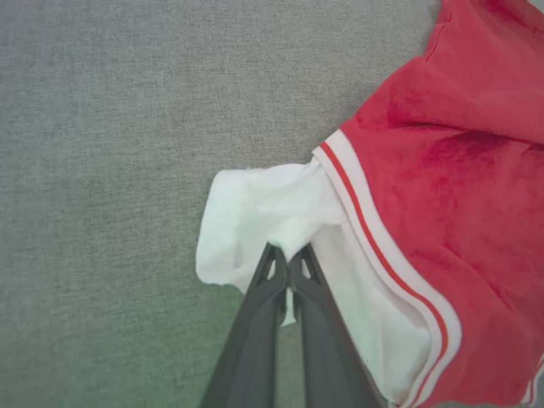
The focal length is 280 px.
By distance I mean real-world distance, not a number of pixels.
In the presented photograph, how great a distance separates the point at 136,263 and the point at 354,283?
0.328ft

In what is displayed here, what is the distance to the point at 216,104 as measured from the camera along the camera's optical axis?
155mm

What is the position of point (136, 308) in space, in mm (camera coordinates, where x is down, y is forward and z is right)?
(44, 121, -57)

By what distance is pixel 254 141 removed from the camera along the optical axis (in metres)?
0.150

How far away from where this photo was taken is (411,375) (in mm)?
127

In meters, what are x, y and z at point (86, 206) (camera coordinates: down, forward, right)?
(0.001, 0.129, -0.083)

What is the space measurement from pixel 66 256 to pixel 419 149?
190mm

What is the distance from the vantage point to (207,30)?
17.4cm

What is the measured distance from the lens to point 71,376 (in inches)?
4.42

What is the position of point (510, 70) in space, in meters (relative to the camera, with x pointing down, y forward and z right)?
(-0.104, 0.195, 0.185)

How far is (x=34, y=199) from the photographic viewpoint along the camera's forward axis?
0.127 m

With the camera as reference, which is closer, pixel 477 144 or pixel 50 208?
pixel 50 208

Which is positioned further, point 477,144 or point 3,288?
point 477,144

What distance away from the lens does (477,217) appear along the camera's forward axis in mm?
160

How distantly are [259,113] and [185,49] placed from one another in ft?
0.201

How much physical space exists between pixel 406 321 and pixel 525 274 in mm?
93

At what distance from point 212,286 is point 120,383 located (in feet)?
0.166

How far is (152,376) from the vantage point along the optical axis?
11.7cm

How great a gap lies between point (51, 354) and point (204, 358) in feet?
0.194

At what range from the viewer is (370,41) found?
189mm

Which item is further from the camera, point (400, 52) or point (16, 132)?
point (400, 52)
